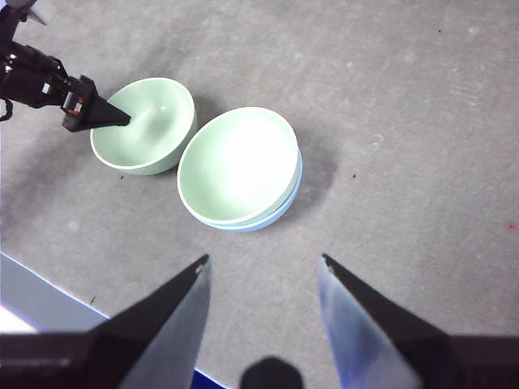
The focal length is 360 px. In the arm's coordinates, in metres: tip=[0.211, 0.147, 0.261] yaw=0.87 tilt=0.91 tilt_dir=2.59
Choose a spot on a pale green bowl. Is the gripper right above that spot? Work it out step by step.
Pale green bowl: pixel (237, 176)
Where the gripper would land: (310, 350)
Gap right in the image ≈ -0.076 m
Gap up in the image ≈ 0.189 m
Image right, in the arm's axes = (cos(yaw), sin(yaw)) = (cos(0.87), sin(0.87)) = (0.645, 0.764)
Image up, in the arm's axes = (-sin(yaw), cos(yaw)) = (-0.764, 0.645)
Move = gap right * image right + gap up * image up = -0.076 * (0.645, 0.764) + 0.189 * (-0.764, 0.645) = (-0.193, 0.064) m
New position = tip + move = (0.211, 0.147) + (-0.193, 0.064) = (0.018, 0.211) m
Distance to move = sqrt((-0.193)^2 + 0.064^2) = 0.203 m
Lined up (within 0.02 m)? 0.203 >= 0.02, so no
